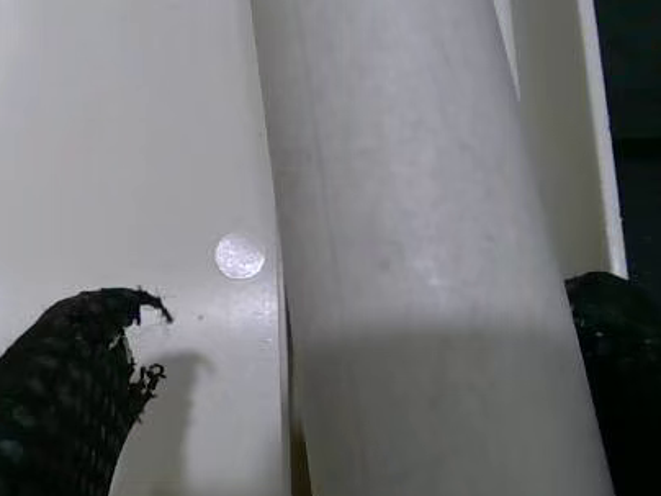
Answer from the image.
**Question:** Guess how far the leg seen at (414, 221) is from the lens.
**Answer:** 0.080 m

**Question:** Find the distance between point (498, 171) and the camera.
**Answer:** 0.084 m

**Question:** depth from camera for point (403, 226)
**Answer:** 0.080 m

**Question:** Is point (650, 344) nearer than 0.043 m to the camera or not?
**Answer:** no

